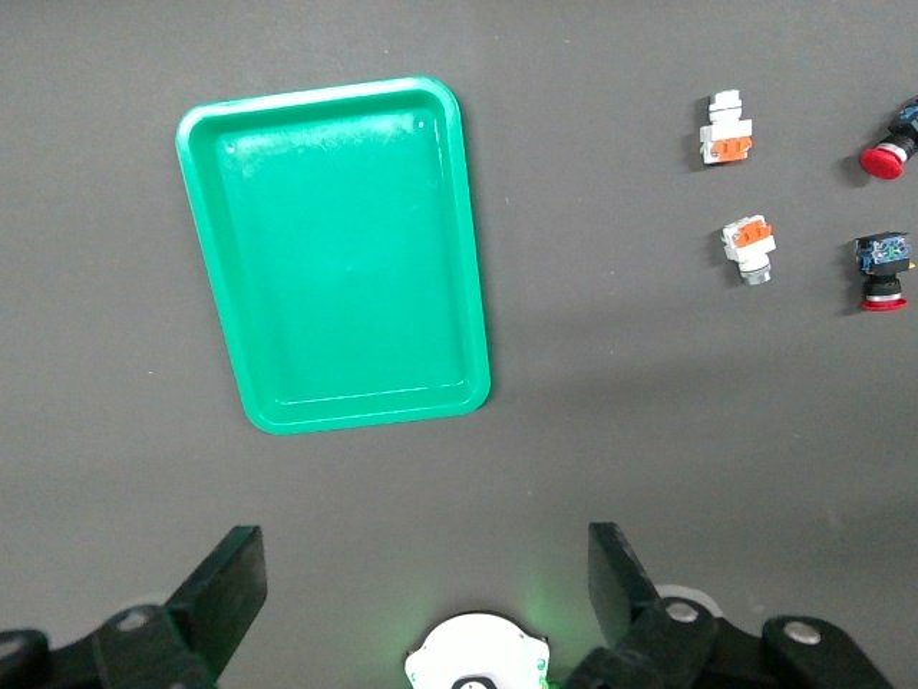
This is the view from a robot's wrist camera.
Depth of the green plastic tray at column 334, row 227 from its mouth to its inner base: 28 millimeters
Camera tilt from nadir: 17°
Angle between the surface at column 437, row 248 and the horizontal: 1°
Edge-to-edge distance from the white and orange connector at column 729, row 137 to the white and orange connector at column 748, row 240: 57 millimeters
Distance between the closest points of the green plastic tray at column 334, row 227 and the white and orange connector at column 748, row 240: 246 millimeters
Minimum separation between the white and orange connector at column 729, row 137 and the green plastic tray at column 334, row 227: 225 millimeters
